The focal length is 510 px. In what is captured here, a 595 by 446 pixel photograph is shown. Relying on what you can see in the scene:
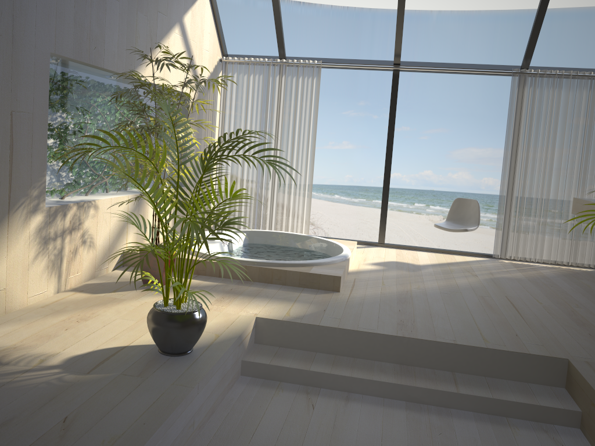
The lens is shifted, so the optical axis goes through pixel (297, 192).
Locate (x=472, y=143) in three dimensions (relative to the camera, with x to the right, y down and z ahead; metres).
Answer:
(5.24, -1.45, 15.44)

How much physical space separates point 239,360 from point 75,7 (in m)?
2.50

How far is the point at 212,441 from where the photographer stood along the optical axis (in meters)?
2.32

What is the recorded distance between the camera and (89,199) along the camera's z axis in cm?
381

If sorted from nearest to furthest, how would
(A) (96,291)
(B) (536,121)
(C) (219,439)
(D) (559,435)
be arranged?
(C) (219,439) → (D) (559,435) → (A) (96,291) → (B) (536,121)

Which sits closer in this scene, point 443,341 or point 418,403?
point 418,403

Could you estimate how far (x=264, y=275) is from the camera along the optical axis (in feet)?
13.3

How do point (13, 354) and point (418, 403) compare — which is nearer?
point (13, 354)

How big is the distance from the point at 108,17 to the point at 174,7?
1159 millimetres

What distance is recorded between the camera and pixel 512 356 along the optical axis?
2.96 m

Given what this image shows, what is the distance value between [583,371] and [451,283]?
1.79 metres

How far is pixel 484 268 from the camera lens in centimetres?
526

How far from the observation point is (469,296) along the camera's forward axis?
13.5 ft

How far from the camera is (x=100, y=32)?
3.68 metres

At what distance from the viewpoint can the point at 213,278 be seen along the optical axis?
13.4ft

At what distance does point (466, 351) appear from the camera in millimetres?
3010

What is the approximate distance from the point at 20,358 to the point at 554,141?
5.27 m

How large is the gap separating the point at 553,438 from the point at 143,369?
2031 millimetres

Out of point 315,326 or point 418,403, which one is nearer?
point 418,403

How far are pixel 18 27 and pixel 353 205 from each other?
13850 millimetres

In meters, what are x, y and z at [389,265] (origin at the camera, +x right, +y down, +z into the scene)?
(0.90, 0.72, 5.05)

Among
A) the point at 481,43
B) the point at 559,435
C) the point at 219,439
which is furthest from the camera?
the point at 481,43

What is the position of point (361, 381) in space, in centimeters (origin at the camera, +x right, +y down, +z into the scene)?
(35, 106, 286)
